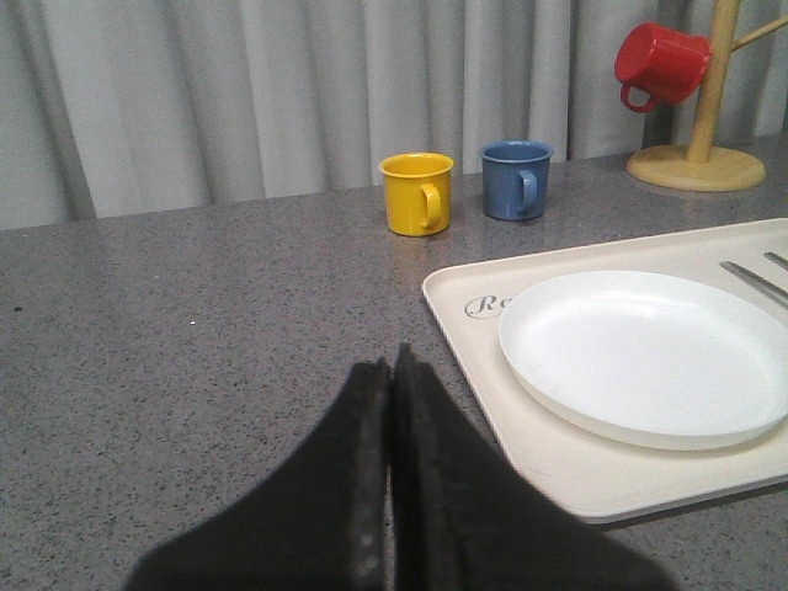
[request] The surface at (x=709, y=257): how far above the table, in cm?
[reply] 0.0
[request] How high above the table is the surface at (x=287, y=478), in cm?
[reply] 19.5
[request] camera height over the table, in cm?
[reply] 25.2
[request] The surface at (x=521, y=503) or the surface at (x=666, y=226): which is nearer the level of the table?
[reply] surface at (x=666, y=226)
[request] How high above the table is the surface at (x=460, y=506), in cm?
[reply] 19.5
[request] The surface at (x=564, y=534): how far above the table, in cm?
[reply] 19.6
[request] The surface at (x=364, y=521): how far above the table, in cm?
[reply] 19.8
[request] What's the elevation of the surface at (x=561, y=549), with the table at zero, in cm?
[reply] 19.8
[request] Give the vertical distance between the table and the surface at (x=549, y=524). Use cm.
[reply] 19.6
